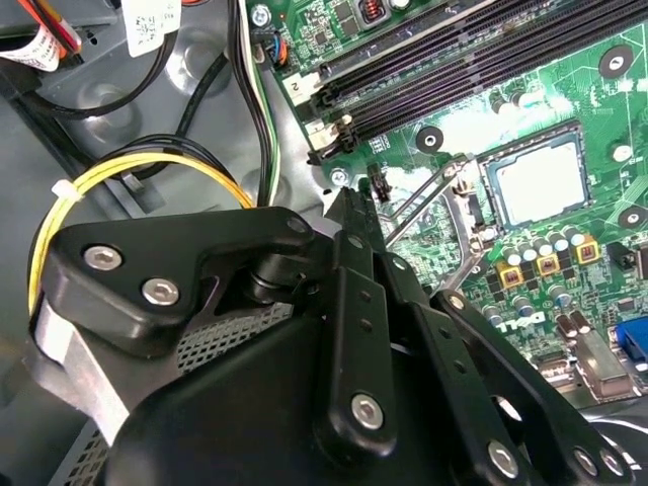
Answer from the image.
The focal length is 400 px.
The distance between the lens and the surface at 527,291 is 8.5 inches.
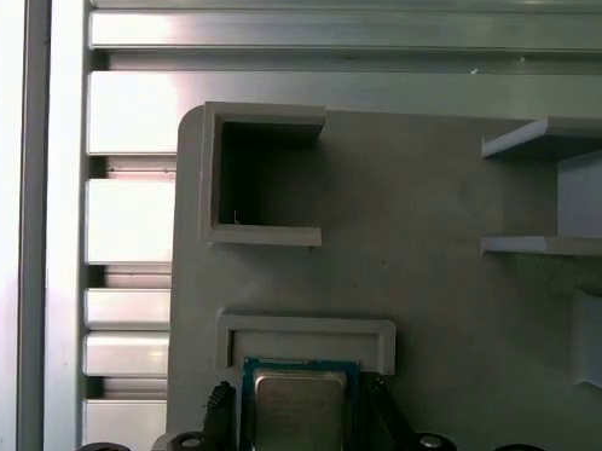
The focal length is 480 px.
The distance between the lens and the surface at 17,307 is 6.6 inches.
